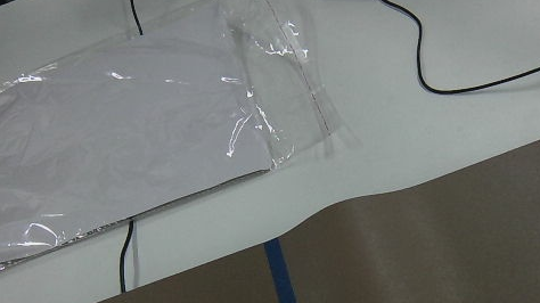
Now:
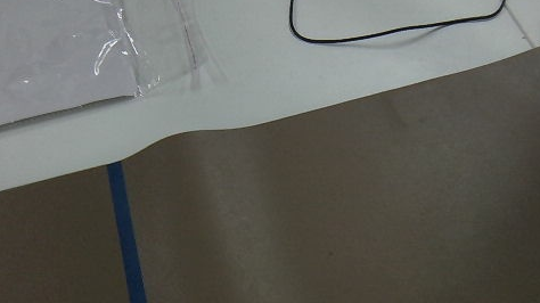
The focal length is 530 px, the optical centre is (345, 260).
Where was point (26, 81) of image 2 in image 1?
[166, 166]
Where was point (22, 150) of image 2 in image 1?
[166, 234]
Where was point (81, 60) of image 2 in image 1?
[216, 140]
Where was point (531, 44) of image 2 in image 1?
out of view
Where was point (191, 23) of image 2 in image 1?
[319, 91]
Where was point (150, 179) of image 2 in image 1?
[313, 254]
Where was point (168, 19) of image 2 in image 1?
[295, 91]
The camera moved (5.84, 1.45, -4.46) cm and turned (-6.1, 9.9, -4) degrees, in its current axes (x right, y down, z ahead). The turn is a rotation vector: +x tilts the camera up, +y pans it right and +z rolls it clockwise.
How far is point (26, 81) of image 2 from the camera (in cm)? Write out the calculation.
Same point in image 1: (166, 166)
Lens distortion: small
Corrected for the turn = (166, 166) rotated by (6.1, -9.9, 4) degrees = (60, 79)
Parallax in x = 60 - 26 = 34 px
Pixels from centre = 60 - 345 = -285 px
Depth = (focal length × move right - pixels from centre × move ahead) / parallax = (530 × 5.84 - (-285) × (-4.46)) / 34 = (3095.2 - 1271.1) / 34 = 1824.1 / 34 = 53.6 cm
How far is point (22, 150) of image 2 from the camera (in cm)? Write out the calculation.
Same point in image 1: (166, 234)
Lens distortion: small
Corrected for the turn = (166, 234) rotated by (6.1, -9.9, 4) degrees = (58, 155)
Parallax in x = 58 - 22 = 36 px
Pixels from centre = 58 - 345 = -287 px
Depth = (focal length × move right - pixels from centre × move ahead) / parallax = (530 × 5.84 - (-287) × (-4.46)) / 36 = (3095.2 - 1280.02) / 36 = 1815.18 / 36 = 50.4 cm
